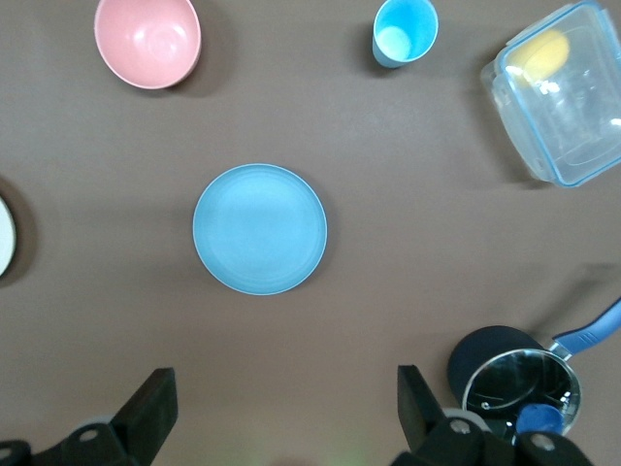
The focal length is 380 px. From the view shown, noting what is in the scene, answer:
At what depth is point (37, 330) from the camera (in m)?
0.613

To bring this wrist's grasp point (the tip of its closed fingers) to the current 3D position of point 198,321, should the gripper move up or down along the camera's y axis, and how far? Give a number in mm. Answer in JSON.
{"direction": "down", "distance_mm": 82}

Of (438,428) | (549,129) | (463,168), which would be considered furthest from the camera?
(463,168)

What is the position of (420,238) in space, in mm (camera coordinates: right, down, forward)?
(165, 6, 576)

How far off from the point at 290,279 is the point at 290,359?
5.65 inches

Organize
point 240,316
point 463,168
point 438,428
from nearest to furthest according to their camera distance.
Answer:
1. point 438,428
2. point 463,168
3. point 240,316

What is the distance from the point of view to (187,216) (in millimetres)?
575

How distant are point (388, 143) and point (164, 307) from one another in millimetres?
433

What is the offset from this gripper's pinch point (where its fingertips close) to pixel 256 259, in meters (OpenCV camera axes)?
(-0.076, -0.021, 0.416)

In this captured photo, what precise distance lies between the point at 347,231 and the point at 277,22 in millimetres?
312

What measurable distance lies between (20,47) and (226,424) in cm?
66.0

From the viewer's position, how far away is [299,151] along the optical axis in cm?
55.4

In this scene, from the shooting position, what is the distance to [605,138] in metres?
0.490

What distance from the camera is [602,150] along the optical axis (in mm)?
492

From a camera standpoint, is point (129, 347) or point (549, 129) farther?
point (129, 347)

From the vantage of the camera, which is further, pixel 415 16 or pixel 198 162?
pixel 198 162

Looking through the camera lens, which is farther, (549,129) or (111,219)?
(111,219)

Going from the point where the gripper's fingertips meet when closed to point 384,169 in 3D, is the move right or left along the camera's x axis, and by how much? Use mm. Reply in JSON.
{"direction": "right", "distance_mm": 117}

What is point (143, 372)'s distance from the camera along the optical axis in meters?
0.626

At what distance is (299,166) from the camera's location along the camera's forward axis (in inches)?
21.99

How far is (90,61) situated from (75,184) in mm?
181

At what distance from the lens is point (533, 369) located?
1.869ft

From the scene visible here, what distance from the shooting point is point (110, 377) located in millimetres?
629

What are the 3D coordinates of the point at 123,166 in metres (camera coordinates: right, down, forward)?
(-0.284, -0.102, 0.561)

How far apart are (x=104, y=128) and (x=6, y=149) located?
0.505 feet

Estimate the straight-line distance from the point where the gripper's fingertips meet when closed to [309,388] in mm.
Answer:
505

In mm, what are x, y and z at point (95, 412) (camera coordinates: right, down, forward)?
(-377, 308, 645)
